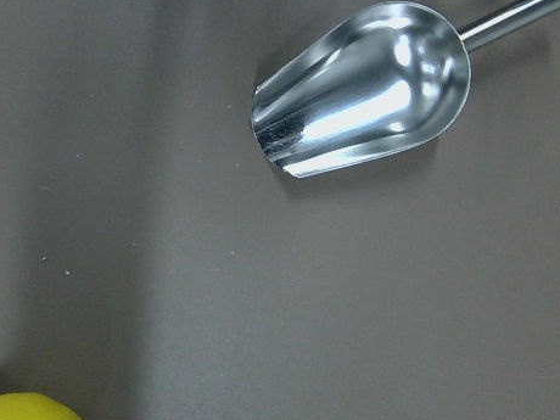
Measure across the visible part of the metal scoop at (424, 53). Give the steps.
Physical span ~ 8.6 cm
Edge pixels: (407, 3), (448, 125)
Apparent span = sqrt((448 - 407)**2 + (125 - 3)**2) = 129 px
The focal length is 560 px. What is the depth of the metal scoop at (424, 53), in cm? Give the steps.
Distance from the camera = focal length * physical span / apparent span = 560 * 8.6 / 129 = 37.3 cm
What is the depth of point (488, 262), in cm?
40.9
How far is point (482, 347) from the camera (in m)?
0.407
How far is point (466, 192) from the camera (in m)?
0.410
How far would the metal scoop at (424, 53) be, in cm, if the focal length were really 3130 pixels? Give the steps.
Distance from the camera = focal length * physical span / apparent span = 3130 * 8.6 / 129 = 208.7 cm
